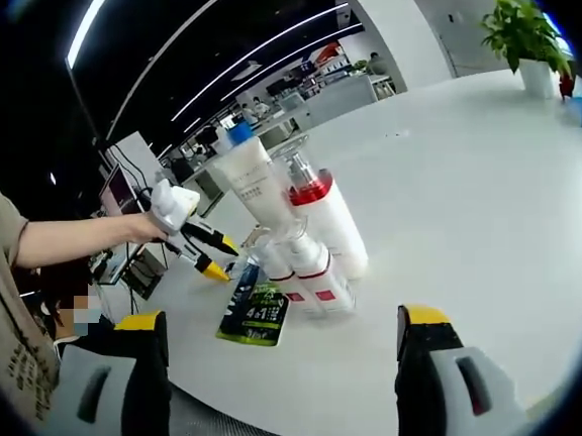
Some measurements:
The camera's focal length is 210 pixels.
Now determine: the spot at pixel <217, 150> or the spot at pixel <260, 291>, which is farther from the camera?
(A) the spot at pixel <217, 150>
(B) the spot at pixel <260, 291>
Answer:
A
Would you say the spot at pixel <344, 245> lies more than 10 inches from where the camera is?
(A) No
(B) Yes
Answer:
A
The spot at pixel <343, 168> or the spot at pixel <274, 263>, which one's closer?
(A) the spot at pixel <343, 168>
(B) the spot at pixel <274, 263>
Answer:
B
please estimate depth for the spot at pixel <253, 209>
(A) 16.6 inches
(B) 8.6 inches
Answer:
B
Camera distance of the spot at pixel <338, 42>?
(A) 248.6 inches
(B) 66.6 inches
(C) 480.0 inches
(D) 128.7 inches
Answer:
D
